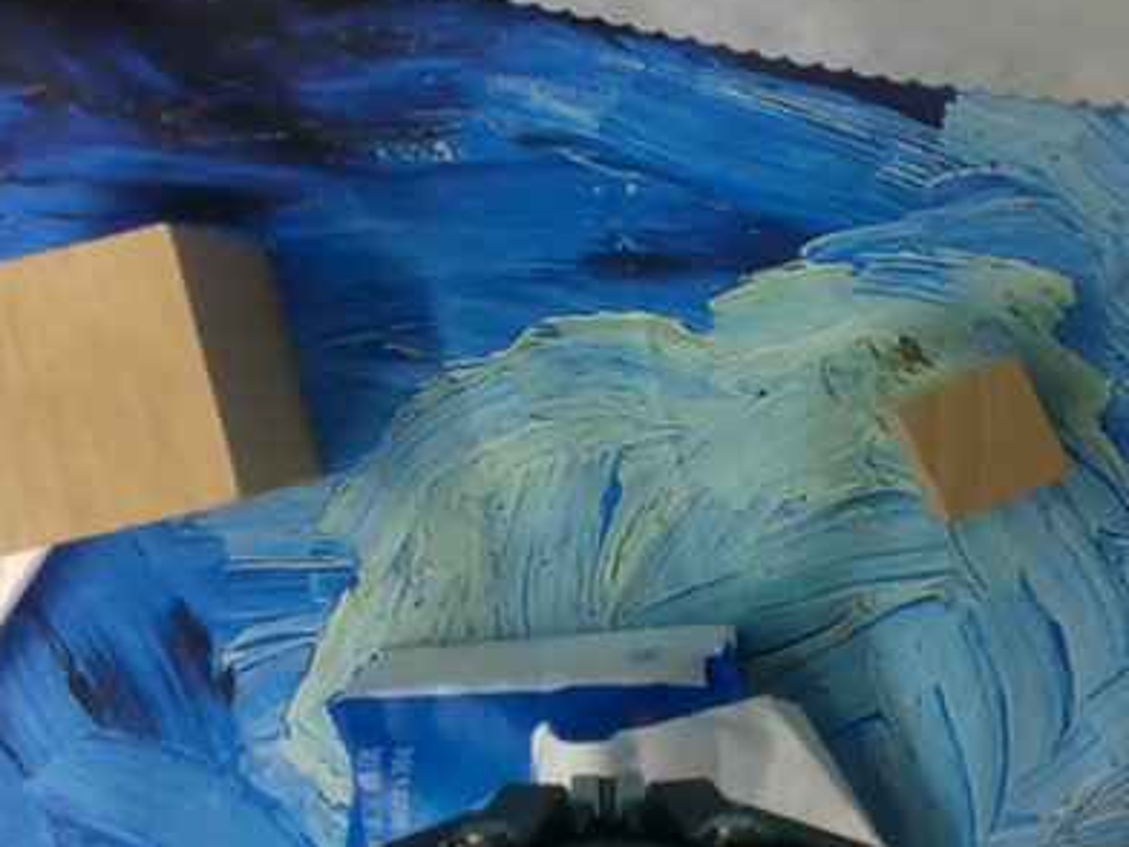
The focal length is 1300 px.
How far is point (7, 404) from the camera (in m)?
0.274
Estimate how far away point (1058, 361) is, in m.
0.321
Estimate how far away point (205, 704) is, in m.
0.334
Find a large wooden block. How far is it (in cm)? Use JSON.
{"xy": [108, 347], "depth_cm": 27.2}
